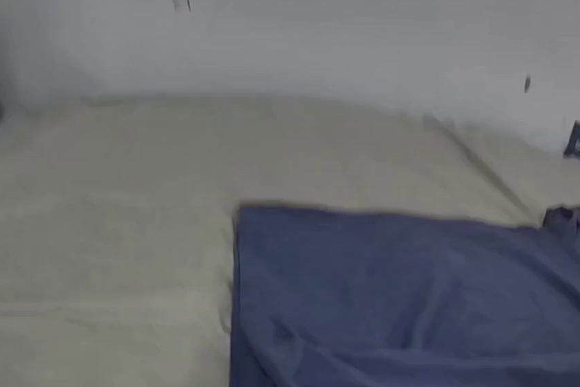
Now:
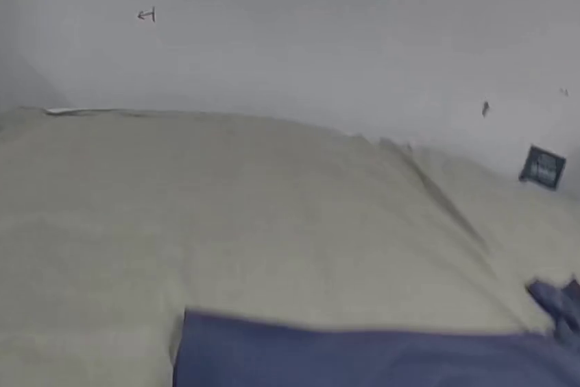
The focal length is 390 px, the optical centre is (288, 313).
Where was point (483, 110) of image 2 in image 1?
[525, 86]
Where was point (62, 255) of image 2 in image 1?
[108, 228]
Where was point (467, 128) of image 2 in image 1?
[509, 104]
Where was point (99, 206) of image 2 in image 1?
[144, 182]
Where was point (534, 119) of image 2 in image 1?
[575, 94]
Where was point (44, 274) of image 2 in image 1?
[91, 245]
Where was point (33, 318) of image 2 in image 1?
[80, 287]
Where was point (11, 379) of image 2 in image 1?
[58, 346]
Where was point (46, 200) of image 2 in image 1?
[91, 178]
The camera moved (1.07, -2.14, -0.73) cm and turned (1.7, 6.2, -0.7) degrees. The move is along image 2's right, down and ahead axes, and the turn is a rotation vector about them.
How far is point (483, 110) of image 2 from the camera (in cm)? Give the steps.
Match in image 1: (525, 86)
Lens distortion: too large to triangulate
Depth ≈ 98.2 cm
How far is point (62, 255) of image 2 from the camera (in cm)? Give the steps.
Match in image 1: (108, 228)
Lens distortion: too large to triangulate
Depth ≈ 38.0 cm
